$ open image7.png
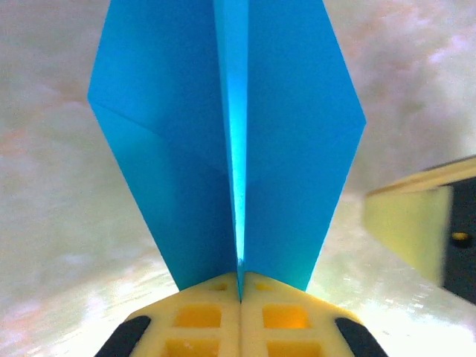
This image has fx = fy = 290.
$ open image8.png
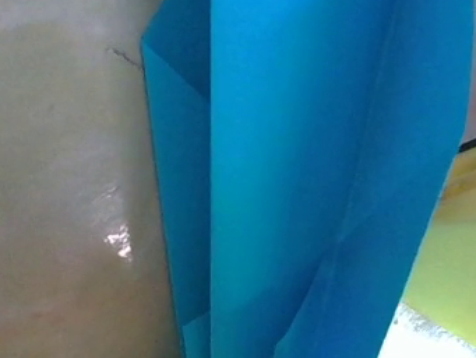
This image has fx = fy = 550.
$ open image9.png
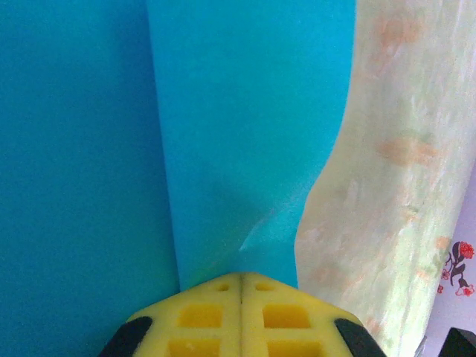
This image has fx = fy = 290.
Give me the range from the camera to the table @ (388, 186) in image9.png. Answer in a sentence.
That's 18.7 centimeters.
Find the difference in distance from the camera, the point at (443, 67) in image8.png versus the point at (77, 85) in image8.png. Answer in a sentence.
It's 2.8 centimeters farther away.
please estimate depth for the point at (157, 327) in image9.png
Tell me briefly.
Depth: 6.1 centimeters.
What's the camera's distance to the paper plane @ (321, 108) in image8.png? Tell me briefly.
10.1 centimeters from the camera.
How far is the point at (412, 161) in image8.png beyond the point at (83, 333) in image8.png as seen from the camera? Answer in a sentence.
The gap is 2.3 centimeters.
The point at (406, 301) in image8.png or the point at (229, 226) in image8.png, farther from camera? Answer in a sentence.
The point at (406, 301) in image8.png is further away.
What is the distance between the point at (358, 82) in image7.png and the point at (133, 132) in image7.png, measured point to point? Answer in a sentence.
They're about 13.8 centimeters apart.
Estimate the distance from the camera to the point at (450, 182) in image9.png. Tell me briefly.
Roughly 37.4 centimeters from the viewpoint.
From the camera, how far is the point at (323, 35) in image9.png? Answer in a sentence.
It's roughly 9.0 centimeters from the lens.
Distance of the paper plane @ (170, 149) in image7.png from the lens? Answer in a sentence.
I'd say 7.9 centimeters.
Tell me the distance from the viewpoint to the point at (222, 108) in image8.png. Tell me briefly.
Maybe 8.7 centimeters.
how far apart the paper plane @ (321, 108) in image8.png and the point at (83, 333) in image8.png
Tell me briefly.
Around 5.6 centimeters, point to point.
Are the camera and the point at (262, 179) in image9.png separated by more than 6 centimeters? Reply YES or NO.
YES.
